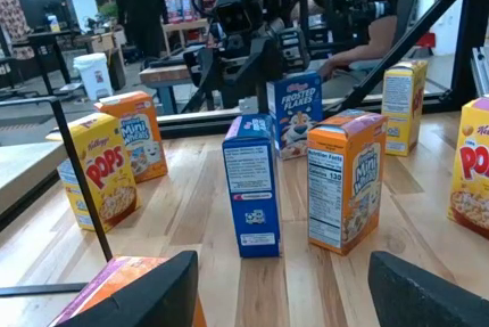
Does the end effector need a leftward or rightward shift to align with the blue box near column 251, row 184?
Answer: left
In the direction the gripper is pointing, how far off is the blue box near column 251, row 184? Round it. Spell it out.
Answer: twenty-two centimetres
